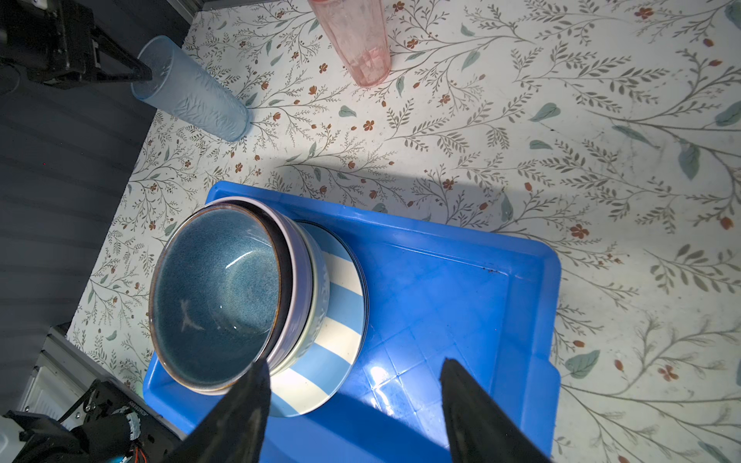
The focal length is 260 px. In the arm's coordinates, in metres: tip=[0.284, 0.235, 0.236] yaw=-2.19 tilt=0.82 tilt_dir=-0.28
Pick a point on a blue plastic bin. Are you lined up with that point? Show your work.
Blue plastic bin: pixel (461, 288)
Spot straight below the gripper: (419, 331)
Gap right in the image ≈ 0.049 m
Gap up in the image ≈ 0.042 m
Image right, in the arm's axes = (cos(yaw), sin(yaw)) = (cos(-2.19), sin(-2.19)) = (-0.580, -0.814)
Image up, in the arm's axes = (-sin(yaw), cos(yaw)) = (0.814, -0.580)
Move = gap right * image right + gap up * image up = 0.049 * (-0.580, -0.814) + 0.042 * (0.814, -0.580) = (0.006, -0.064) m
New position = tip + move = (0.284, 0.235) + (0.006, -0.064) = (0.290, 0.171) m
Distance to move = sqrt(0.006^2 + (-0.064)^2) = 0.064 m
Lined up (within 0.02 m)? 0.064 >= 0.02, so no
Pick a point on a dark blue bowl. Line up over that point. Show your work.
Dark blue bowl: pixel (216, 281)
Spot straight below the gripper: (419, 331)
Gap right in the image ≈ -0.197 m
Gap up in the image ≈ 0.050 m
Image right, in the arm's axes = (cos(yaw), sin(yaw)) = (cos(-2.19), sin(-2.19)) = (-0.580, -0.814)
Image up, in the arm's axes = (-sin(yaw), cos(yaw)) = (0.814, -0.580)
Move = gap right * image right + gap up * image up = -0.197 * (-0.580, -0.814) + 0.050 * (0.814, -0.580) = (0.155, 0.131) m
New position = tip + move = (0.284, 0.235) + (0.155, 0.131) = (0.439, 0.366) m
Distance to move = sqrt(0.155^2 + 0.131^2) = 0.203 m
Lined up before the move (within 0.02 m)? 0.203 >= 0.02, so no
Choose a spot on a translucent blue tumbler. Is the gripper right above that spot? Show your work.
Translucent blue tumbler: pixel (192, 92)
Spot straight below the gripper: (419, 331)
Gap right in the image ≈ -0.281 m
Gap up in the image ≈ 0.298 m
Image right, in the arm's axes = (cos(yaw), sin(yaw)) = (cos(-2.19), sin(-2.19)) = (-0.580, -0.814)
Image up, in the arm's axes = (-sin(yaw), cos(yaw)) = (0.814, -0.580)
Move = gap right * image right + gap up * image up = -0.281 * (-0.580, -0.814) + 0.298 * (0.814, -0.580) = (0.406, 0.056) m
New position = tip + move = (0.284, 0.235) + (0.406, 0.056) = (0.690, 0.291) m
Distance to move = sqrt(0.406^2 + 0.056^2) = 0.410 m
Lined up (within 0.02 m)? 0.410 >= 0.02, so no
